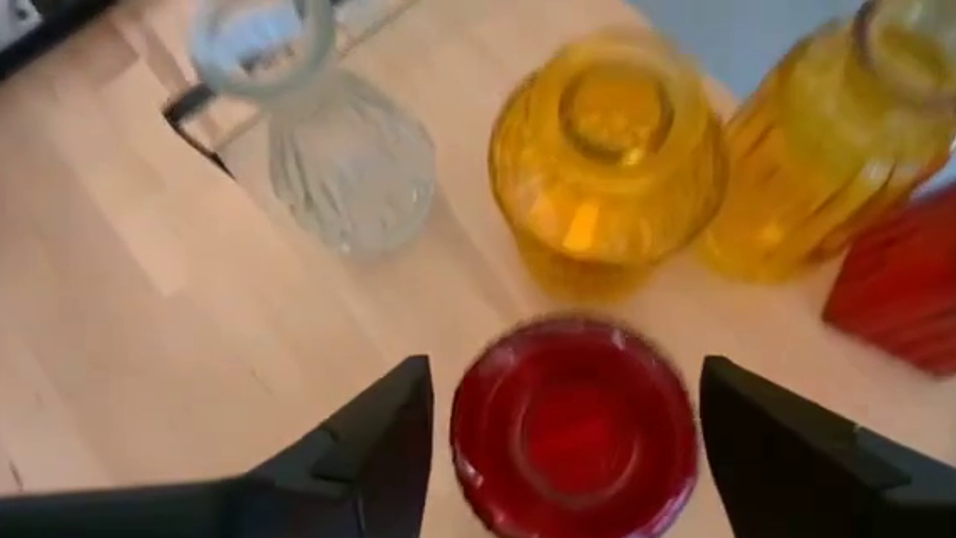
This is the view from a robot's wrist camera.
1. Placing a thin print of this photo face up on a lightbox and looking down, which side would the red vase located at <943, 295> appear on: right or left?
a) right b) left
a
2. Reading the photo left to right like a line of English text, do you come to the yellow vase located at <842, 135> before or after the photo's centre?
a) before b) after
b
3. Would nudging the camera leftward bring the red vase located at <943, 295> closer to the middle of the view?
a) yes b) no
b
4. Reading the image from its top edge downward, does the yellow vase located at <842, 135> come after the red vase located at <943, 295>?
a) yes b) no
b
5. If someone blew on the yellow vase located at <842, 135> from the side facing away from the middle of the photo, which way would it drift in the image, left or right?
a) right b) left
b
